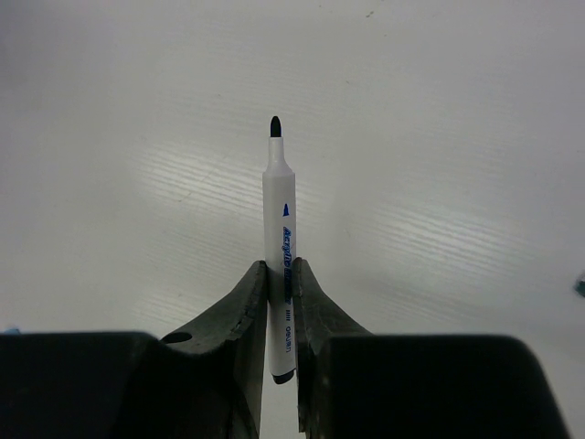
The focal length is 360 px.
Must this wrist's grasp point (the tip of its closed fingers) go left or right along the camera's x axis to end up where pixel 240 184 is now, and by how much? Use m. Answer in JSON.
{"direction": "left", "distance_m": 0.033}

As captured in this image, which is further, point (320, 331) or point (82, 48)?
point (82, 48)

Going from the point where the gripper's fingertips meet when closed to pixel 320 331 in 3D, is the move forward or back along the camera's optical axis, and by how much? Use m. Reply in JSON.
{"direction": "back", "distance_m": 0.071}

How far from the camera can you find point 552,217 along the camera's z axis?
0.232 m

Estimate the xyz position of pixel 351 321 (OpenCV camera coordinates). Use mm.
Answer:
(14, 24, 86)

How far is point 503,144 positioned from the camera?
238 mm

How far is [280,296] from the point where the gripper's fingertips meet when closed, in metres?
0.014

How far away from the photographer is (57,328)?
279mm

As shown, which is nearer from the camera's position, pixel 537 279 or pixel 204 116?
pixel 537 279

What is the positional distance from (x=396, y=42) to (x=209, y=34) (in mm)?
137

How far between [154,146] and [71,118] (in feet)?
0.249

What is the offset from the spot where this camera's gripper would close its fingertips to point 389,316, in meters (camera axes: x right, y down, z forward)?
(0.070, 0.045, 0.095)

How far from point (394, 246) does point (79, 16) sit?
30.3cm

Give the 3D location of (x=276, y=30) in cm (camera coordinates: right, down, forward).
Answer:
(-1.3, -14.0, 26.3)

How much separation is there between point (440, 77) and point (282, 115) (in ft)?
0.365

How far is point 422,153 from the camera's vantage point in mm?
245

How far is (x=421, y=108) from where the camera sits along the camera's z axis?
0.246 meters

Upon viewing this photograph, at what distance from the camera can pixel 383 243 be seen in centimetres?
24.7

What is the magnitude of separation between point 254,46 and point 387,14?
0.318 ft

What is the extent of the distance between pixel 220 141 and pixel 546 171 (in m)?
0.223

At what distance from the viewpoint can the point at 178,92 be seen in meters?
0.272

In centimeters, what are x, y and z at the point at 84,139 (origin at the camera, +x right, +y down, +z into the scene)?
(-16.5, -6.5, 28.1)

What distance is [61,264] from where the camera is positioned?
0.920 feet

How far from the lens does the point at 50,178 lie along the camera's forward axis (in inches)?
11.19

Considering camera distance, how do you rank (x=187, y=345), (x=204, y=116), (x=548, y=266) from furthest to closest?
(x=204, y=116), (x=548, y=266), (x=187, y=345)

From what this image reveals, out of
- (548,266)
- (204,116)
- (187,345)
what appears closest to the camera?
(187,345)
